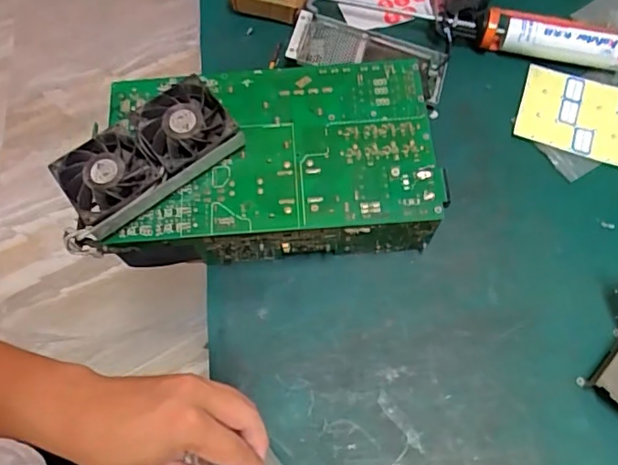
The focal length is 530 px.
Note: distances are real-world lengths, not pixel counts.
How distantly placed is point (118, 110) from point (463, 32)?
1.643 ft

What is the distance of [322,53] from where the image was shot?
76.7 centimetres

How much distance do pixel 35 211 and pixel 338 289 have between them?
119.8cm

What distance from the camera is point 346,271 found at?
0.675 metres

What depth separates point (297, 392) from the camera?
0.635m

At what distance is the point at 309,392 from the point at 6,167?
4.349ft

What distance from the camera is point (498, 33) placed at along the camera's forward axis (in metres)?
0.764

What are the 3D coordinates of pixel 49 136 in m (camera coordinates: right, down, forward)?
(-0.773, -0.285, 1.590)

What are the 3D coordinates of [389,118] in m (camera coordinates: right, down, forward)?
(0.096, -0.134, 0.629)

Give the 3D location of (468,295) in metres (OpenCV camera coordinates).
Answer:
(0.198, 0.078, 0.660)

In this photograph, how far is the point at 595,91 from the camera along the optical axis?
77.2 centimetres

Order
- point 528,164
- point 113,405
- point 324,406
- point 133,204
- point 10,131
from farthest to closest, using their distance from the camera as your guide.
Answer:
point 10,131 → point 528,164 → point 324,406 → point 133,204 → point 113,405

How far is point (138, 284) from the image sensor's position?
1467 millimetres

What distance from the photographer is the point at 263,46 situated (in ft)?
2.716

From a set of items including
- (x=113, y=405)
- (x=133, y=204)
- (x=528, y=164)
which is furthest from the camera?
(x=528, y=164)

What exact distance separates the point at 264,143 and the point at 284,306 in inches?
7.97

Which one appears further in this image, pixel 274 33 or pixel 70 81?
pixel 70 81

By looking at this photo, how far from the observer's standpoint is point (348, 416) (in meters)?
0.622

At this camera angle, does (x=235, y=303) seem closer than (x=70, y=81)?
Yes

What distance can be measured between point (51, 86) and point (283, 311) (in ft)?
4.468

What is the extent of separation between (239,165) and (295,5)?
0.309 m

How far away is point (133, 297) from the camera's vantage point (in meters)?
1.464

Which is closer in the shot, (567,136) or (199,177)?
(199,177)
